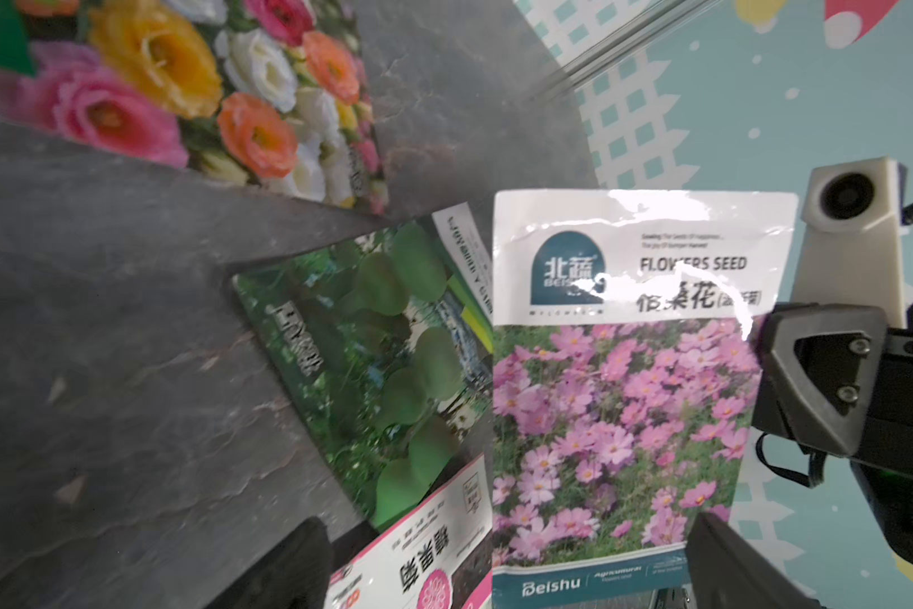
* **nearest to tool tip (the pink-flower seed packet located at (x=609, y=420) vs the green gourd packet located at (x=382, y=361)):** the pink-flower seed packet
